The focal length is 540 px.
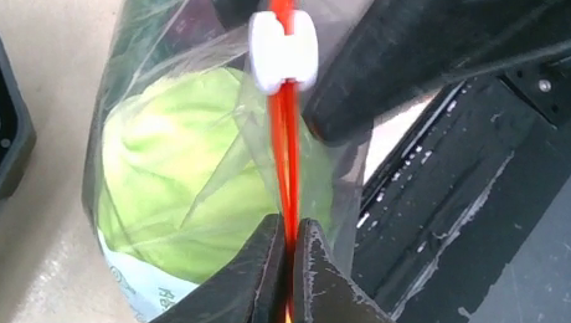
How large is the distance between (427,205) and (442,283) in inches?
2.25

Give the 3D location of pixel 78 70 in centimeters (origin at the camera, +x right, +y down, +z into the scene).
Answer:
(-13.3, -5.9, 35.2)

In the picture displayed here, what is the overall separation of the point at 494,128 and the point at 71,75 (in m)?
0.303

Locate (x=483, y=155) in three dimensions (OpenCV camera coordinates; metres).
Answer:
(0.150, -0.004, 0.397)

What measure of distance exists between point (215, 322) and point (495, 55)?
0.239 ft

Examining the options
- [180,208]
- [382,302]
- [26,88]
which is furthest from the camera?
[382,302]

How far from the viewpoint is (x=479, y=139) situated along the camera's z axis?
1.305 feet

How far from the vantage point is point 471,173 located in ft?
1.294

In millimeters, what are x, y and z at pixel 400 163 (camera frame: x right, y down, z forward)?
(85, 1, 389)

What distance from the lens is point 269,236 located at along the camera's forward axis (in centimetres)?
12.6

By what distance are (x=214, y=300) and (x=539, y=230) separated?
0.375 m

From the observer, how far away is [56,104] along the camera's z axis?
34.8 centimetres

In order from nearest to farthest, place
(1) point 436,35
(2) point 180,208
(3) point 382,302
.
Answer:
(1) point 436,35
(2) point 180,208
(3) point 382,302

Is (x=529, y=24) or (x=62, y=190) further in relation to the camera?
(x=62, y=190)

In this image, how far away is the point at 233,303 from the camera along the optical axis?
0.089 metres

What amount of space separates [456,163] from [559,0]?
0.301m

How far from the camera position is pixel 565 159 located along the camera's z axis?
40.8 centimetres

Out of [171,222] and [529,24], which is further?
[171,222]

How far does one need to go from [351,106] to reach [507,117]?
346 millimetres

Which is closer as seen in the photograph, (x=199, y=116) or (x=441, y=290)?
(x=199, y=116)

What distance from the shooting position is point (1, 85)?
245 mm

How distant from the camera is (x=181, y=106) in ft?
0.623

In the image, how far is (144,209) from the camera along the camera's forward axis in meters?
0.190
